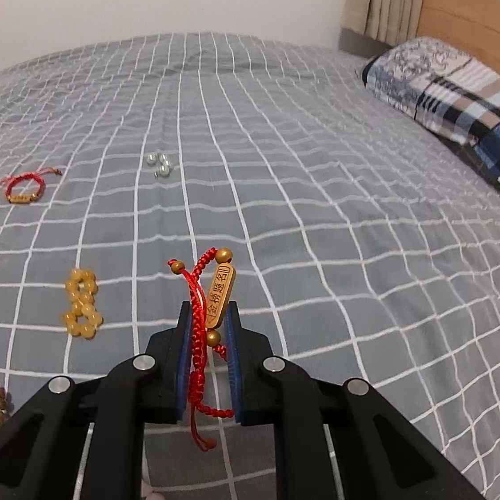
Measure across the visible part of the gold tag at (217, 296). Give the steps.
True size ≈ 3.0 cm
Endpoints: (208, 328), (228, 263)
Size in pixels = √((228 - 208)² + (328 - 263)²) = 68 px
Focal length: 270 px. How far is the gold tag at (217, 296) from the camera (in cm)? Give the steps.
Distance from the camera = focal length × true size / size in pixels = 270 × 3.0 / 68 = 11.9 cm
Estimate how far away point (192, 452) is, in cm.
11.9
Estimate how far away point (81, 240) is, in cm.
22.0
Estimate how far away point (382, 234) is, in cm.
22.9
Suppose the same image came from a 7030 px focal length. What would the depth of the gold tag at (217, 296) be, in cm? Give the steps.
Distance from the camera = focal length × true size / size in pixels = 7030 × 3.0 / 68 = 310.1 cm
